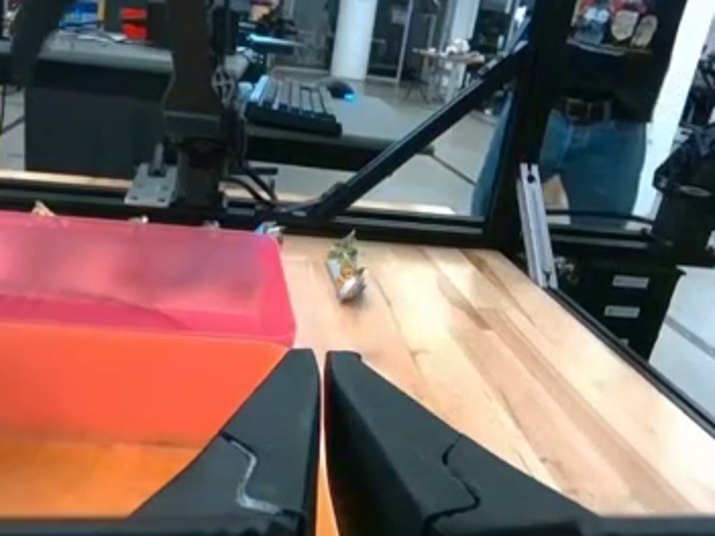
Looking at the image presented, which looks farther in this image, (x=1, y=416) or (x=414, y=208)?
(x=414, y=208)

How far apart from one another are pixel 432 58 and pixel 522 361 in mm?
4074

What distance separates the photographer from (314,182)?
0.919 m

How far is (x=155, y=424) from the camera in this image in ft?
1.161

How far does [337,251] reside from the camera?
67.8 cm

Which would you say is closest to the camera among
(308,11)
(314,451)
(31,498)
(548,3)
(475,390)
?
(314,451)

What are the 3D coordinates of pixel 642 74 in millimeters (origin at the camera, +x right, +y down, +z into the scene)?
(322, -222, 805)

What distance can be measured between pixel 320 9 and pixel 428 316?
4156mm

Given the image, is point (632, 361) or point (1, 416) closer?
point (1, 416)

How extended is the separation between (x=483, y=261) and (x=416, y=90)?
3.820 m

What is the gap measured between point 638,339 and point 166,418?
657mm

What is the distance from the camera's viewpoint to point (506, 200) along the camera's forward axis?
0.775m

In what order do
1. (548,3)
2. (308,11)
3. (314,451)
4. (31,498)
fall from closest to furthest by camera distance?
(314,451) → (31,498) → (548,3) → (308,11)

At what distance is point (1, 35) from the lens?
37.90 inches

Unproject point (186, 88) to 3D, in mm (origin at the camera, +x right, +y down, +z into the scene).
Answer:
(-176, -184, 658)

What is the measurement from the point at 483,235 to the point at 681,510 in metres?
0.419

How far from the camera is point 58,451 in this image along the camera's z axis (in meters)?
0.339

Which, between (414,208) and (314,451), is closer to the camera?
(314,451)

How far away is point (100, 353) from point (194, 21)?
405mm

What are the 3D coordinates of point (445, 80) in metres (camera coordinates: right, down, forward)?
(0.539, -1.197, 4.324)

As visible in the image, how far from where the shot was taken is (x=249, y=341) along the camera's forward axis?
0.342m

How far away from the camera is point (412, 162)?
0.869m

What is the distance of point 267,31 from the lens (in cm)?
432.0
